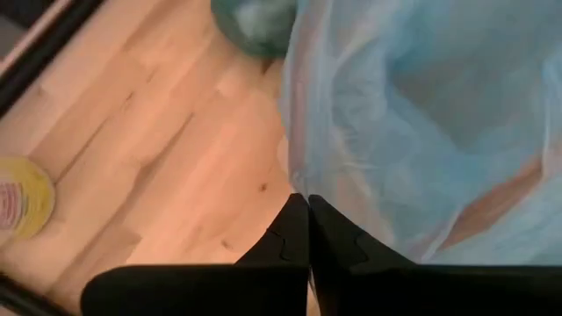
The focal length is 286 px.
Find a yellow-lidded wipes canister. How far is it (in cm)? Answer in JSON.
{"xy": [21, 197], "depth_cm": 29.9}
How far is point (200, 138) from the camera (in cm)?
39.2
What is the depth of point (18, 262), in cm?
34.8
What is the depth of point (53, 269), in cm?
35.4
